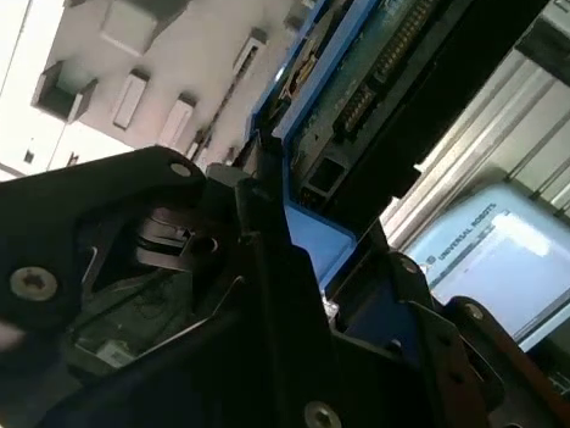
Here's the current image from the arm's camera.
[INFO] the surface at x=73, y=315 depth: 6.5 centimeters
[INFO] the surface at x=63, y=131 depth: 47.7 centimeters
[INFO] farther object (the surface at x=562, y=379 | the surface at x=244, y=278): The surface at x=562, y=379
[INFO] the surface at x=562, y=379 ↔ the surface at x=73, y=315 distance: 206.2 centimeters
[INFO] the surface at x=55, y=395 camera range: 6.4 centimeters
